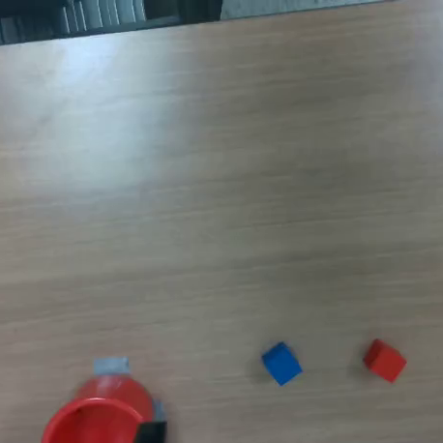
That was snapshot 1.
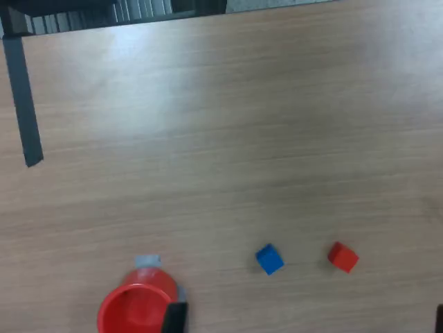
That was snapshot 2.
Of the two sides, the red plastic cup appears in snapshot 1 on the left.
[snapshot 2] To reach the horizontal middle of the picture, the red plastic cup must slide right.
